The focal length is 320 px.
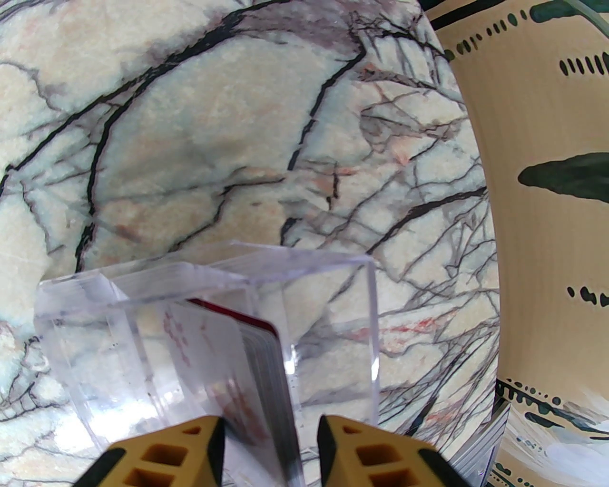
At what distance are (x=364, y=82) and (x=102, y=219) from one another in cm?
14.5

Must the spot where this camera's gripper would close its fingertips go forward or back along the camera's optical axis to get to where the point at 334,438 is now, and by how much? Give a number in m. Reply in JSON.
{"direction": "back", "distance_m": 0.020}

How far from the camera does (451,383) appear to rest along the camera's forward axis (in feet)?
0.686

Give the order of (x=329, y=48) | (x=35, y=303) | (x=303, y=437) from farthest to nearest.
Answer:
(x=303, y=437) > (x=329, y=48) > (x=35, y=303)

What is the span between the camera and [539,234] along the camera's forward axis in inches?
8.06

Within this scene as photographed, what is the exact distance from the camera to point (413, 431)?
0.202 metres

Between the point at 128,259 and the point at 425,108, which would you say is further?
the point at 425,108

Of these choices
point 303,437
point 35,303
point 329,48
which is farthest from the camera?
point 303,437

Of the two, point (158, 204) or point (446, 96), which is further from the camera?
point (446, 96)

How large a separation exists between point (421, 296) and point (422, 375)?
6.3cm

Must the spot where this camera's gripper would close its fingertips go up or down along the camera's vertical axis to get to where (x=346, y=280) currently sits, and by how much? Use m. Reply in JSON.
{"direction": "up", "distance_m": 0.032}

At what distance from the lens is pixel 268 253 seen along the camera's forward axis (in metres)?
0.141

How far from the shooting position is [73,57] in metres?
0.100

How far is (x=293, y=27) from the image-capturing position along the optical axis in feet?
0.437

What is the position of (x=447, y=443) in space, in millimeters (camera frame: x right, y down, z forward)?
(170, 194, 230)

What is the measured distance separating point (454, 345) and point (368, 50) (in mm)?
208

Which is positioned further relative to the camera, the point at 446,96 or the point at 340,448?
the point at 446,96

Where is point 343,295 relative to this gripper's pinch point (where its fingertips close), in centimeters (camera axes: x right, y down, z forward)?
(3.2, -2.4, 7.0)

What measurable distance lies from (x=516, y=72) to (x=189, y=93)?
0.242 meters

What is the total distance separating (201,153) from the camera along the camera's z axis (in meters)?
0.128

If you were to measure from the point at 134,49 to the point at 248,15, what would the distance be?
0.058 meters

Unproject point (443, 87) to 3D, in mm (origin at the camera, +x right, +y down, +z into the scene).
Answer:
(113, -107, 172)

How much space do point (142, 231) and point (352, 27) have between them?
0.509 feet

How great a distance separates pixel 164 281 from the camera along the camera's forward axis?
0.361ft

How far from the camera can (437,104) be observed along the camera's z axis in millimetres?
171

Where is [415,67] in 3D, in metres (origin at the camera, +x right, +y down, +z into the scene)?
(0.088, -0.113, 0.162)

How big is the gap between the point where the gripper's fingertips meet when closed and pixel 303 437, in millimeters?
100
